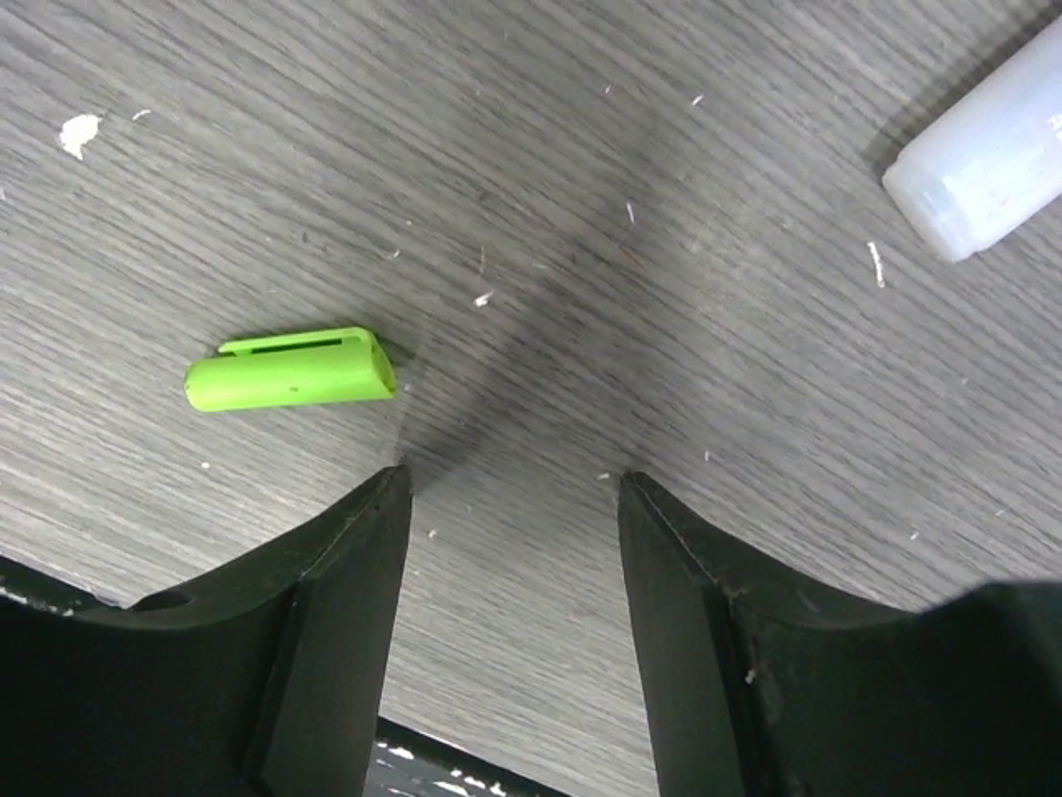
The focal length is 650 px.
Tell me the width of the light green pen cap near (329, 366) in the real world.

Roughly 14 mm.

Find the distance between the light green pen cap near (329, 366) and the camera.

Roughly 127 mm.

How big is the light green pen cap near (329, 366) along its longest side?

Roughly 42 mm.

